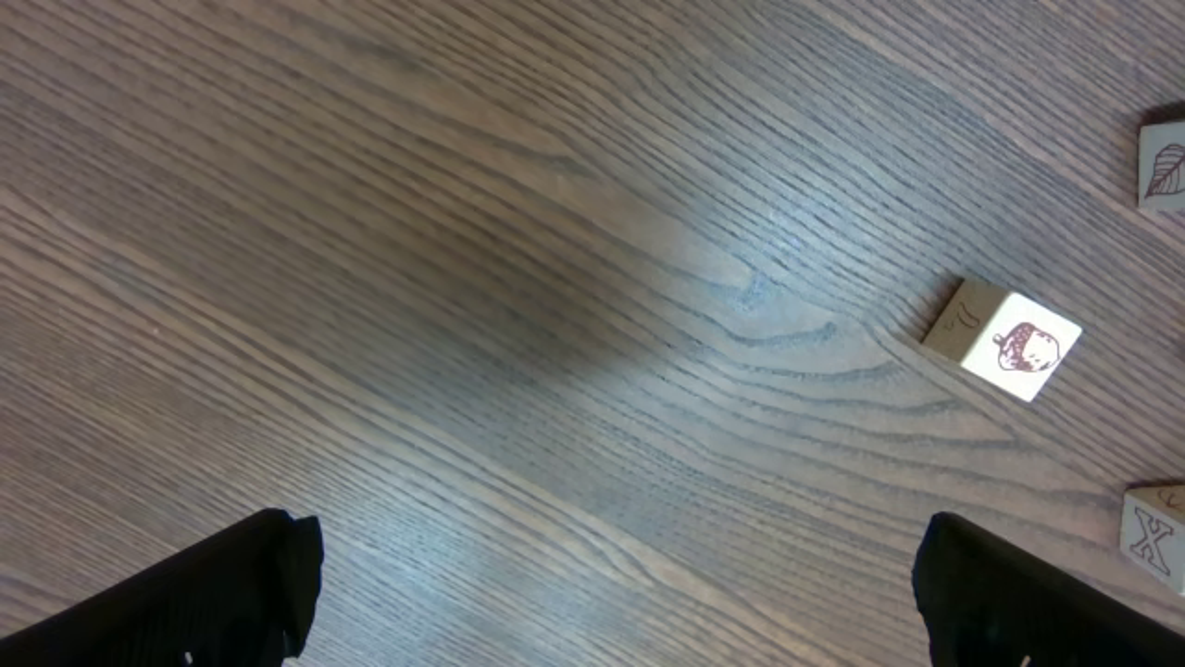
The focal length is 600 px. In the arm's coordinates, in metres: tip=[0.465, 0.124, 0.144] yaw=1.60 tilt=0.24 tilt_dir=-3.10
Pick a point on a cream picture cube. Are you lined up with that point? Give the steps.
Cream picture cube: at (1154, 506)
Going straight down, the gripper lands at: (593, 341)
Error right in the image: about 0.224 m
Error up in the image: about -0.063 m
Image right, in the arm's axes = (cos(yaw), sin(yaw)) = (cos(1.60), sin(1.60)) = (-0.029, 1.000)
Image up, in the arm's axes = (-sin(yaw), cos(yaw)) = (-1.000, -0.029)
Move = error right * image right + error up * image up = 0.224 * (-0.029, 1.000) + (-0.063) * (-1.000, -0.029) = (0.057, 0.226) m
Goal = tip + move = (0.465, 0.124) + (0.057, 0.226) = (0.522, 0.350) m
Length of the move = sqrt(0.057^2 + 0.226^2) = 0.233 m
Lined up (within 0.02 m)? 0.233 >= 0.02, so no
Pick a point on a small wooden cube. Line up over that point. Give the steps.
Small wooden cube: at (1006, 336)
Going straight down, the gripper lands at: (593, 341)
Error right in the image: about 0.142 m
Error up in the image: about 0.010 m
Image right, in the arm's axes = (cos(yaw), sin(yaw)) = (cos(1.60), sin(1.60)) = (-0.029, 1.000)
Image up, in the arm's axes = (-sin(yaw), cos(yaw)) = (-1.000, -0.029)
Move = error right * image right + error up * image up = 0.142 * (-0.029, 1.000) + 0.010 * (-1.000, -0.029) = (-0.014, 0.142) m
Goal = tip + move = (0.465, 0.124) + (-0.014, 0.142) = (0.451, 0.266) m
Length of the move = sqrt((-0.014)^2 + 0.142^2) = 0.143 m
Lined up before moving (within 0.02 m)? 0.143 >= 0.02, so no
